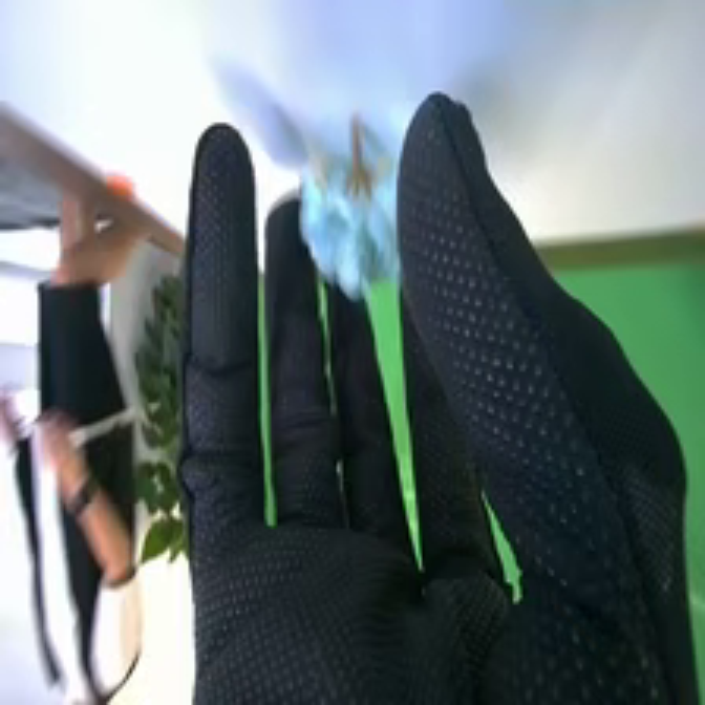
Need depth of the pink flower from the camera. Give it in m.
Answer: no pink flower in this image
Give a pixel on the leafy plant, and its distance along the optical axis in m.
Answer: (158, 410), 2.50 metres
